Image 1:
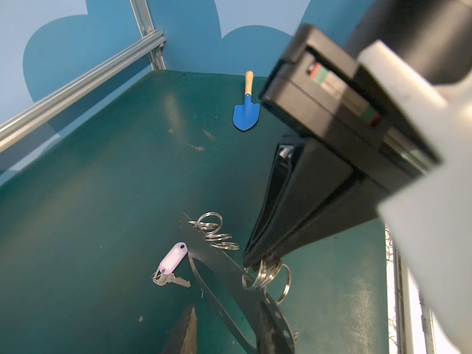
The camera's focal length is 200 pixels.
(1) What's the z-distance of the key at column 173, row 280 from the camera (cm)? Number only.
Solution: 25.5
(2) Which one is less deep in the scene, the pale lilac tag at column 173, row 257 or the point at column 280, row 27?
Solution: pale lilac tag at column 173, row 257
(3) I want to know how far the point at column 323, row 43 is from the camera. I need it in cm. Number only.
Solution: 7.8
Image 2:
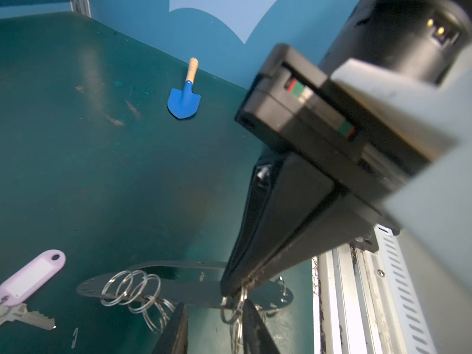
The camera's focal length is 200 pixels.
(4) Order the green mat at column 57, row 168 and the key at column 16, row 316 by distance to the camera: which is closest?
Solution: key
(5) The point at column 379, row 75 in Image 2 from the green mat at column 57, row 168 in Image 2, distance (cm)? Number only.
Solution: 29.3
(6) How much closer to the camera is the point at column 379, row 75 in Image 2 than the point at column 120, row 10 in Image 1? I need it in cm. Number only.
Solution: 53.2
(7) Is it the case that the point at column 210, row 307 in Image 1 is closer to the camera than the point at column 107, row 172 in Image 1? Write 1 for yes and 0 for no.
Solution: 1
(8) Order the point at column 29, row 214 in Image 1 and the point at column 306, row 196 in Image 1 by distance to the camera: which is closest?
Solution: point at column 306, row 196 in Image 1
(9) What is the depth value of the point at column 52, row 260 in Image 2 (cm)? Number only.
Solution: 15.4
